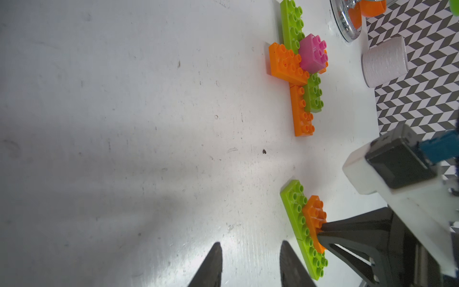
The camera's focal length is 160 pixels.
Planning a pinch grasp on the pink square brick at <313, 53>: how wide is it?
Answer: roughly 3.4 cm
